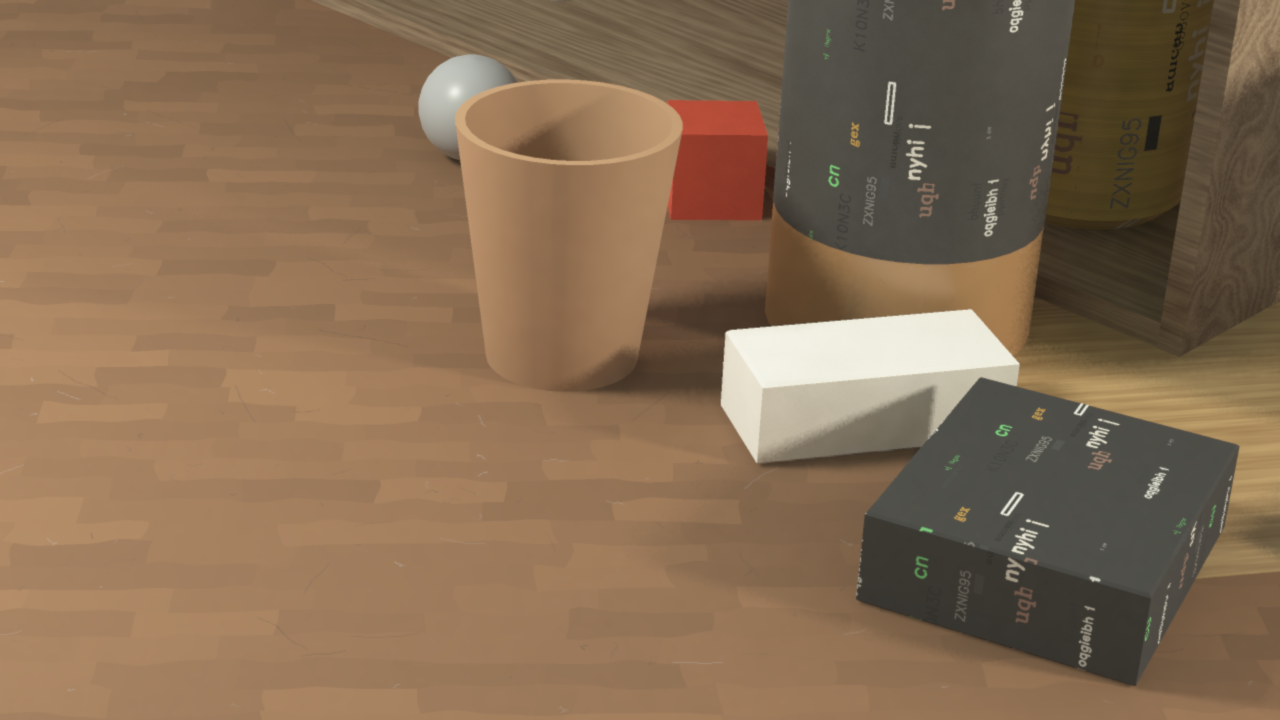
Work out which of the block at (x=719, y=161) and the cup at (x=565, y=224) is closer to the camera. cup
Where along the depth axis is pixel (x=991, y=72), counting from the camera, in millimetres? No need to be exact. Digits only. 687
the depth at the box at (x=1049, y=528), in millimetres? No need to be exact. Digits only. 601
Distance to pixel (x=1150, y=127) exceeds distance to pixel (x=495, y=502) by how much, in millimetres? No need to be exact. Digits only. 143
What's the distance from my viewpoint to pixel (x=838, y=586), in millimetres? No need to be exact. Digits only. 625
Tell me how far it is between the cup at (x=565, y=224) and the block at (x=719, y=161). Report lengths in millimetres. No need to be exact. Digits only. 155
